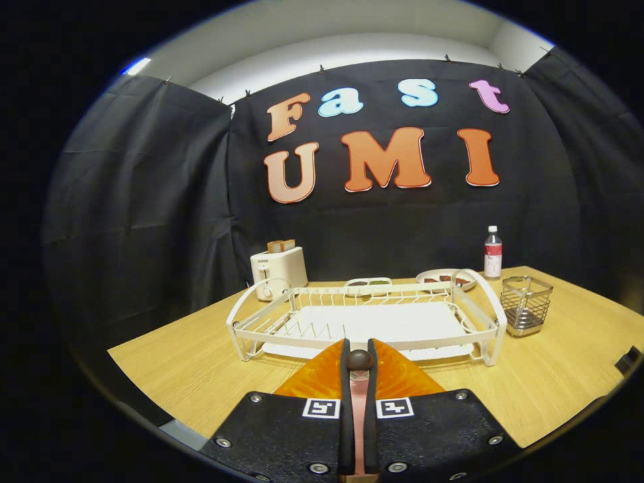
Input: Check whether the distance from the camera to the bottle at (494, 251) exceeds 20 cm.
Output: Yes.
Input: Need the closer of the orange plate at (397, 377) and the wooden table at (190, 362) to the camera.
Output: The orange plate.
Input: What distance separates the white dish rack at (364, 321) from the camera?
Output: Approx. 41.7 cm.
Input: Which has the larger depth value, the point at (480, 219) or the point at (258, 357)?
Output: The point at (480, 219).
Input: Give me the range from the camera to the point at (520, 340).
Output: Approx. 19.9 cm.
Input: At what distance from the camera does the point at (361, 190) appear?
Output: Approx. 84.9 cm.
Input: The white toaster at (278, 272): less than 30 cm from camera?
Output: No.
